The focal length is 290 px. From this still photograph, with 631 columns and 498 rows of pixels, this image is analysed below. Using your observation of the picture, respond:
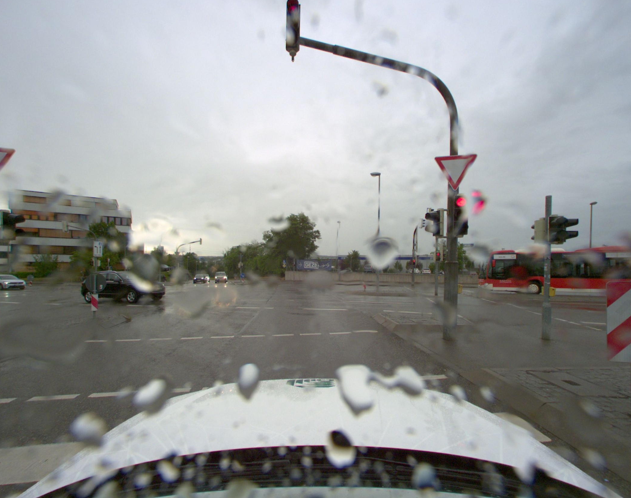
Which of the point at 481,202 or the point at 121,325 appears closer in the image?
the point at 481,202

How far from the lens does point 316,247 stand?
161 ft

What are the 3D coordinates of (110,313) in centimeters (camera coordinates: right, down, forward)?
(-636, 198, 874)

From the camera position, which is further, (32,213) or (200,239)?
(32,213)

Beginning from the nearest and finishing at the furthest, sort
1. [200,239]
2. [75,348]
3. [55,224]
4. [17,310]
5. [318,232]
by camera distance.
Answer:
[75,348] → [17,310] → [200,239] → [318,232] → [55,224]

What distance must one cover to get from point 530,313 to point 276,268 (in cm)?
5546

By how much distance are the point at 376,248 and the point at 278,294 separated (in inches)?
291

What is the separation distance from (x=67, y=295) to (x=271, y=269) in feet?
181

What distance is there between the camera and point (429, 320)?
314 inches

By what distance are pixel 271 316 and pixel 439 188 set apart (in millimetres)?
6256

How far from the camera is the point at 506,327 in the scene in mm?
8062

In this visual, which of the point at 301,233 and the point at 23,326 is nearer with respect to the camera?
the point at 23,326

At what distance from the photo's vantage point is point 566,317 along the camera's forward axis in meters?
3.02

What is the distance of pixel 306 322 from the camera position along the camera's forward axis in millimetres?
8290

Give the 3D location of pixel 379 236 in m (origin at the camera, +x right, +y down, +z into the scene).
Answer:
(4.33, -0.81, 20.14)

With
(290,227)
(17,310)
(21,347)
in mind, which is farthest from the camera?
(290,227)

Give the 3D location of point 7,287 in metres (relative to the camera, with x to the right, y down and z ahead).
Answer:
(-28.72, 3.52, 26.09)

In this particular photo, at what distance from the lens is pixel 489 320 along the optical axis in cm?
916

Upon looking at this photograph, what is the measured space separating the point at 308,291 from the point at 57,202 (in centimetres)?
6116

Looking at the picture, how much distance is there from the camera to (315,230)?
51.5 metres

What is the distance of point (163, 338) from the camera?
6466 millimetres

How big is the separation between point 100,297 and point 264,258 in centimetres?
6423

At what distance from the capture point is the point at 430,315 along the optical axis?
895 centimetres
